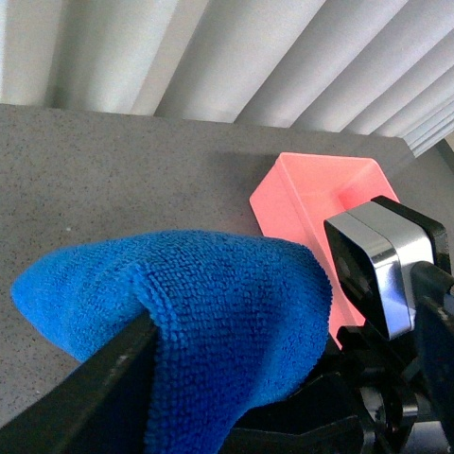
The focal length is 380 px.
<question>Do we move right or left to line up with the blue towel located at x=238, y=305?</question>
<answer>left</answer>
<question>What's the camera's distance to the blue towel located at x=238, y=305? No need to be exact.</question>
<answer>4 in</answer>
